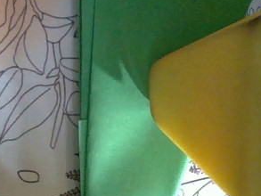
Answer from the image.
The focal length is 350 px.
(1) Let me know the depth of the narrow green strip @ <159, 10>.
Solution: ~9.3 cm
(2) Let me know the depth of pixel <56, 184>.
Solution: ~8.2 cm
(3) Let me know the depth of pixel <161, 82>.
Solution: ~8.5 cm
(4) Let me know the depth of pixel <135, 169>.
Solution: ~9.3 cm
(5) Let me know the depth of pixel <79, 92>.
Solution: ~8.5 cm
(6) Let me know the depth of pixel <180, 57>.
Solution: ~7.7 cm
